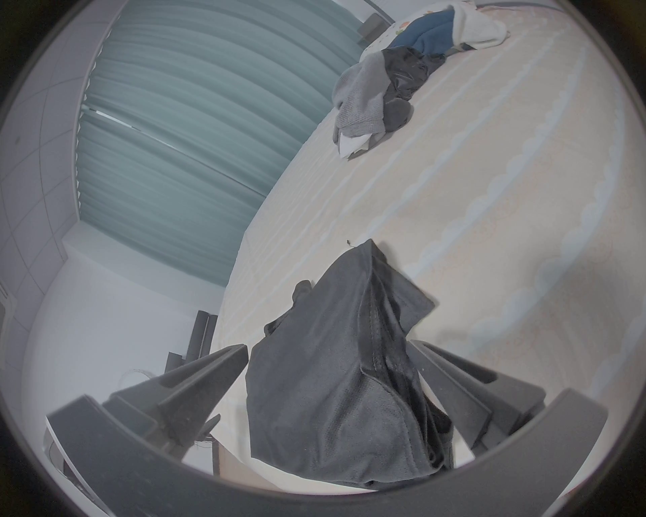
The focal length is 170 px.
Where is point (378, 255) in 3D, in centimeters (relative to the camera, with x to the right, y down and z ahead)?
(5.6, -0.4, 17.1)

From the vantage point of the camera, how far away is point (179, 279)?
1.978m

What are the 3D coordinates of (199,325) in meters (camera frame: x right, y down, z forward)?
(-1.590, 0.849, 1.867)

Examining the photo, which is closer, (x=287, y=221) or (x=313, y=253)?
(x=313, y=253)

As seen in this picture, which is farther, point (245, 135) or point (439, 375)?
point (245, 135)

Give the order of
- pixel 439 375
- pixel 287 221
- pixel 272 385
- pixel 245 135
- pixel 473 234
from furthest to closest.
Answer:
pixel 245 135 → pixel 287 221 → pixel 272 385 → pixel 473 234 → pixel 439 375

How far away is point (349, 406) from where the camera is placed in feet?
0.380

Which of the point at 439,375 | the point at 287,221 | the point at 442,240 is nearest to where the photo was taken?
the point at 439,375

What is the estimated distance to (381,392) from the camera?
0.105 m

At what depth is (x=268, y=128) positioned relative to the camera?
1146 mm

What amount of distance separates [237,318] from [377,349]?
0.564 metres

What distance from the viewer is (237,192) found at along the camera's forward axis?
4.850ft

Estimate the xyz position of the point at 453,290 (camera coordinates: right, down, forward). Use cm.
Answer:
(9.7, 2.4, 11.1)

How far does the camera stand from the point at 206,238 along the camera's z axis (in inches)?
69.70

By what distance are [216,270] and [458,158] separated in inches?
100.71

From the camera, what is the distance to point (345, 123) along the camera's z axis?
25.7 centimetres

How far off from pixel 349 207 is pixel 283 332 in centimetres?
21.0

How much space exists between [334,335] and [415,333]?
2.81 inches

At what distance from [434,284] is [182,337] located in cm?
261.2

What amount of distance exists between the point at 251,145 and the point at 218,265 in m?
1.548

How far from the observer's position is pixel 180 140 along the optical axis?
103.7cm

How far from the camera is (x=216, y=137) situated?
111.0 cm

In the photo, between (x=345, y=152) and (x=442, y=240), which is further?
(x=345, y=152)
